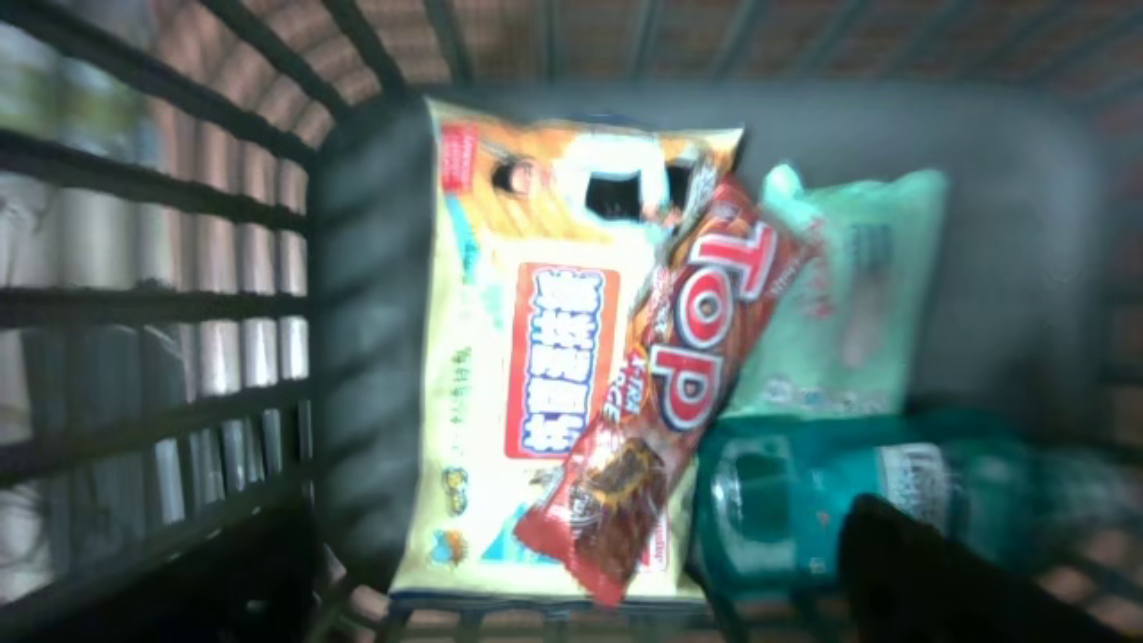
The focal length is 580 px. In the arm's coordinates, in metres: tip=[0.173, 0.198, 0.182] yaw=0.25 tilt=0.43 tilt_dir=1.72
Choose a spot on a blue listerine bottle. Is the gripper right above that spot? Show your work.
Blue listerine bottle: pixel (788, 470)
Spot straight below the gripper: (556, 398)
Gap right in the picture ≈ 0.094 m
Gap up in the picture ≈ -0.029 m
Picture right, in the arm's axes = (cos(yaw), sin(yaw)) = (cos(0.25), sin(0.25)) = (0.969, 0.247)
Picture up, in the arm's axes = (-sin(yaw), cos(yaw)) = (-0.247, 0.969)
Move = gap right * picture right + gap up * picture up = 0.094 * (0.969, 0.247) + (-0.029) * (-0.247, 0.969) = (0.098, -0.005) m
Goal = tip + move = (0.173, 0.198) + (0.098, -0.005) = (0.271, 0.193) m
Distance to move = sqrt(0.098^2 + (-0.005)^2) = 0.098 m
Lined up (within 0.02 m)? 0.098 >= 0.02, so no
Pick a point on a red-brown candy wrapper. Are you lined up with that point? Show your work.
Red-brown candy wrapper: pixel (724, 274)
Spot straight below the gripper: (556, 398)
Gap right in the picture ≈ 0.066 m
Gap up in the picture ≈ 0.049 m
Picture right, in the arm's axes = (cos(yaw), sin(yaw)) = (cos(0.25), sin(0.25)) = (0.969, 0.247)
Picture up, in the arm's axes = (-sin(yaw), cos(yaw)) = (-0.247, 0.969)
Move = gap right * picture right + gap up * picture up = 0.066 * (0.969, 0.247) + 0.049 * (-0.247, 0.969) = (0.052, 0.064) m
Goal = tip + move = (0.173, 0.198) + (0.052, 0.064) = (0.225, 0.262) m
Distance to move = sqrt(0.052^2 + 0.064^2) = 0.082 m
Lined up (within 0.02 m)? 0.082 >= 0.02, so no
